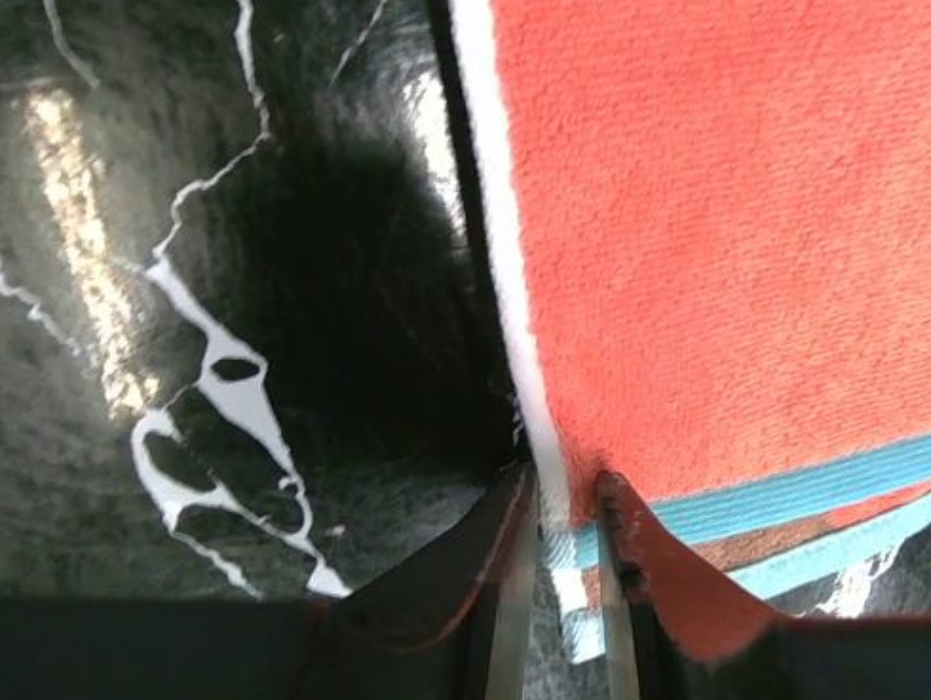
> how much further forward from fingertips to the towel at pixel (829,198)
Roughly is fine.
about 4 centimetres
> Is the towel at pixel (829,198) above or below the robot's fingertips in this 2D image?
above
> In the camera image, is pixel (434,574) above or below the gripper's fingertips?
below
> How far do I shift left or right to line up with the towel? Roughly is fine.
5 centimetres right
